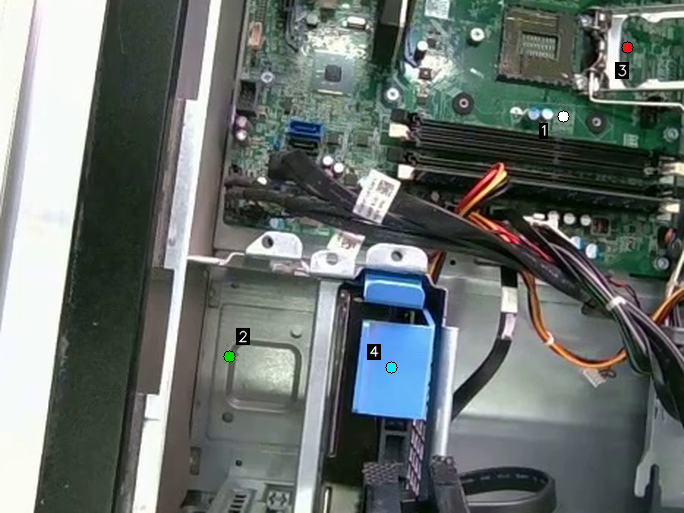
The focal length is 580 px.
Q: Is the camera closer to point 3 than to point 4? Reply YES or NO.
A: NO.
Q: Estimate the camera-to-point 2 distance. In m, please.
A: It's roughly 0.313 metres from the lens.
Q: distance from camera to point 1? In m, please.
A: 0.310 metres.
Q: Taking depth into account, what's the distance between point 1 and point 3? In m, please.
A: It comes to 0.055 metres.
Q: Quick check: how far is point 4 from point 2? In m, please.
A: I get 0.169 metres.
